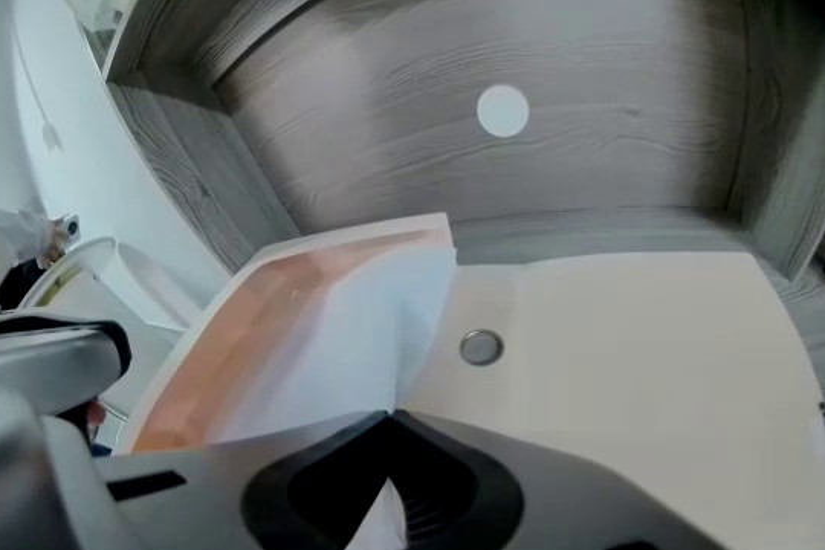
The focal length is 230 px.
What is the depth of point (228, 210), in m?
0.236
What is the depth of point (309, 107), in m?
0.203
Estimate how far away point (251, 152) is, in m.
0.254
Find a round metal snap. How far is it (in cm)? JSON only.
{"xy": [480, 347], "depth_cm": 14.7}
